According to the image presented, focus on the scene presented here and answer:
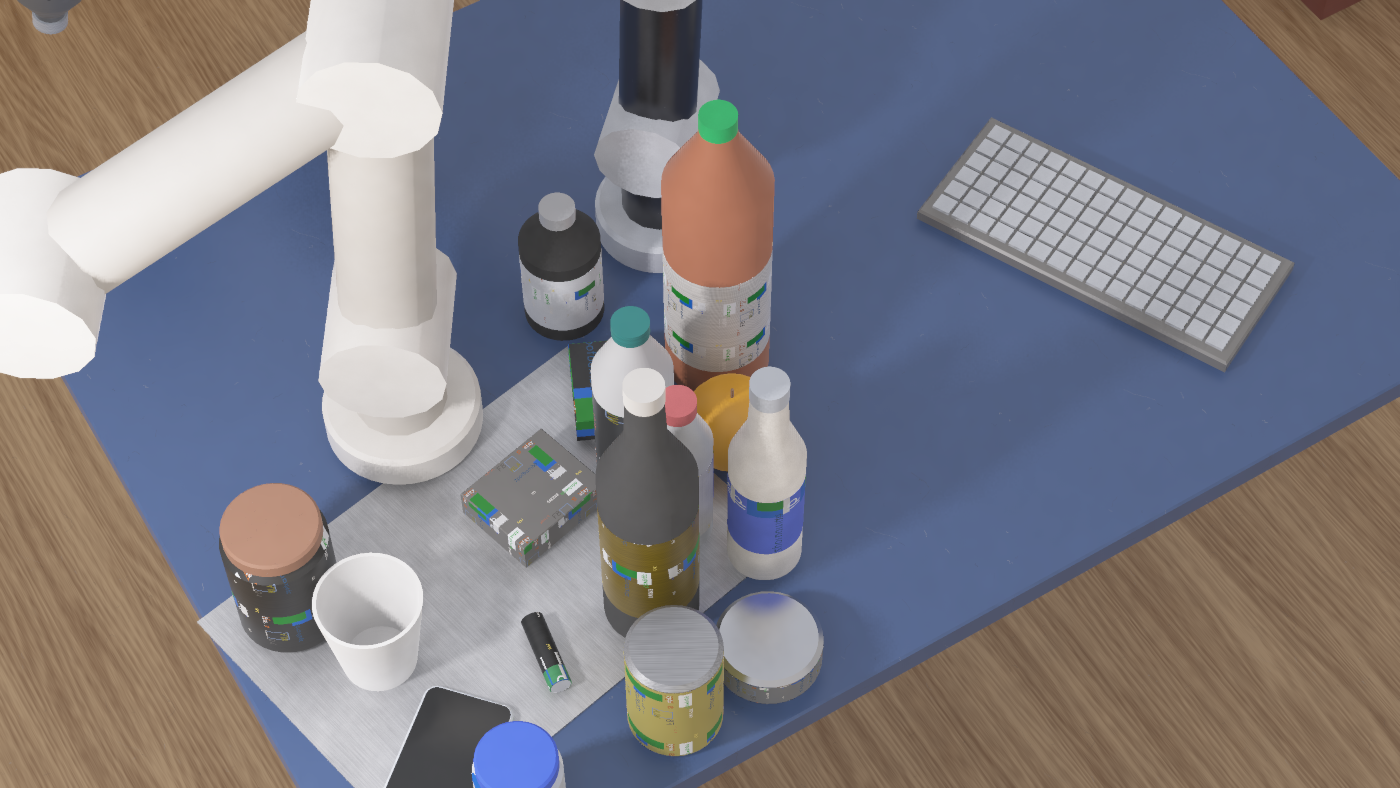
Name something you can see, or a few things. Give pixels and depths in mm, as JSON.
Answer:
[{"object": "bottle", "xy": [717, 251], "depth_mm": 1984}, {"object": "jar", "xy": [276, 563], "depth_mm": 1907}]

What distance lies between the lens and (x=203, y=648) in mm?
2911

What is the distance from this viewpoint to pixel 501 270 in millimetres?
2228

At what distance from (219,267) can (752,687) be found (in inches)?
24.66

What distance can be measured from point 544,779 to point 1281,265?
812mm

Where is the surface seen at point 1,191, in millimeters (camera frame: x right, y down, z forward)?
(-477, -138, 1753)

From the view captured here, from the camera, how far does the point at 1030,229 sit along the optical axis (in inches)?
87.80

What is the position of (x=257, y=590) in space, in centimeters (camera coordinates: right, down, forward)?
(-33.2, 14.8, 192.8)

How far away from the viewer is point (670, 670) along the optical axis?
73.97 inches

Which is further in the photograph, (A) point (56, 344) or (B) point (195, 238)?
(B) point (195, 238)

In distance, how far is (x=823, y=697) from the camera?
1.989 m

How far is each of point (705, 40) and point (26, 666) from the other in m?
1.122

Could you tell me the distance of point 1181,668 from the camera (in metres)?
2.893

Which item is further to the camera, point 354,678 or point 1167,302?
point 1167,302

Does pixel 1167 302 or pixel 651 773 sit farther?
pixel 1167 302

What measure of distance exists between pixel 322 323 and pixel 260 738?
803mm

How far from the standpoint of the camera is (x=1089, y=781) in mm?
2813

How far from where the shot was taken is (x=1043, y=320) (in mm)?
2195
